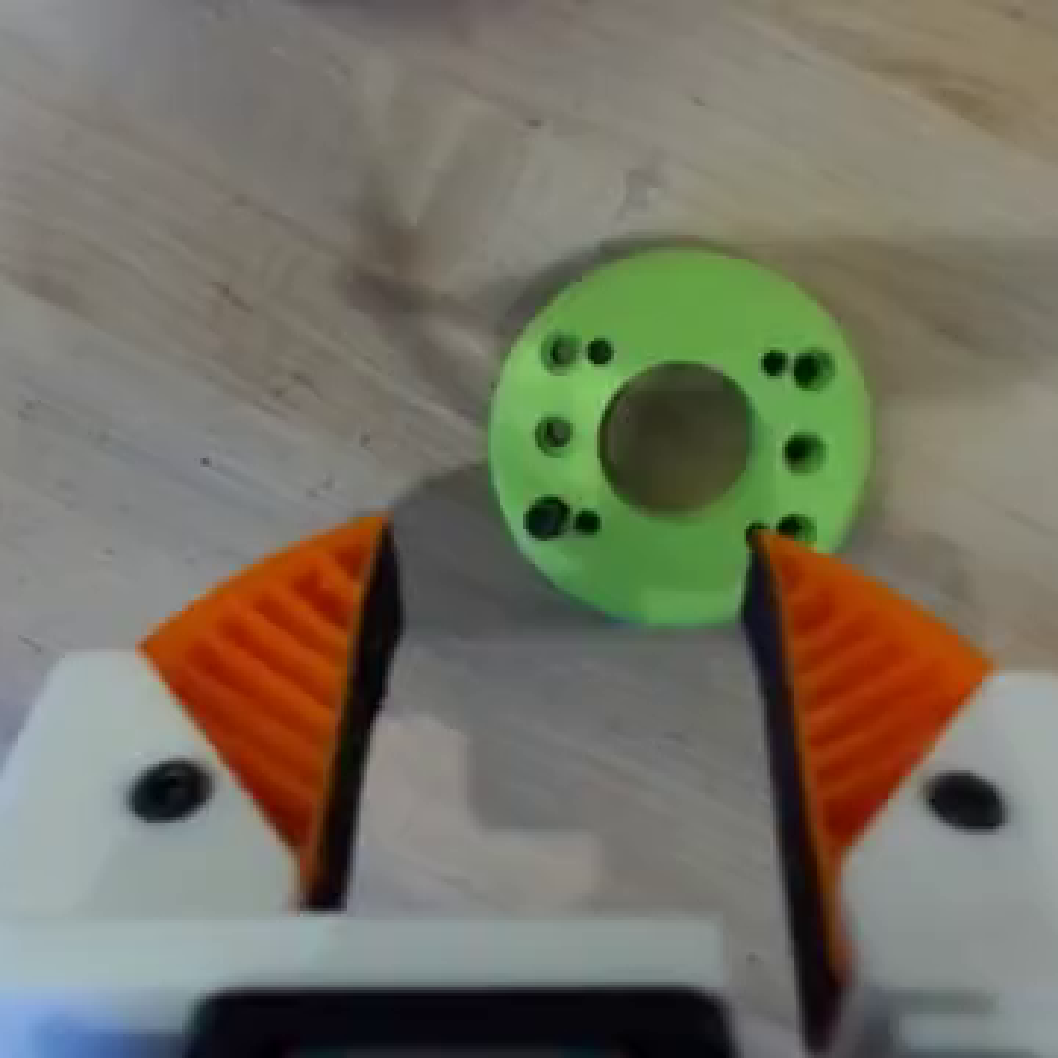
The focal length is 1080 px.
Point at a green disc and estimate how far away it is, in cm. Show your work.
Location: (683, 436)
Opposite edges: (521, 545), (832, 323)
Size in pixels = sqrt((832 - 521)^2 + (545 - 323)^2) = 382 px
Actual size: about 8.9 cm
Distance from the camera = focal length * actual size / size in pixels = 1080 * 8.9 / 382 = 25.2 cm
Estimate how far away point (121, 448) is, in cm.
27.8
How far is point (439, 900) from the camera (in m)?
0.289
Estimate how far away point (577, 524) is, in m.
0.258
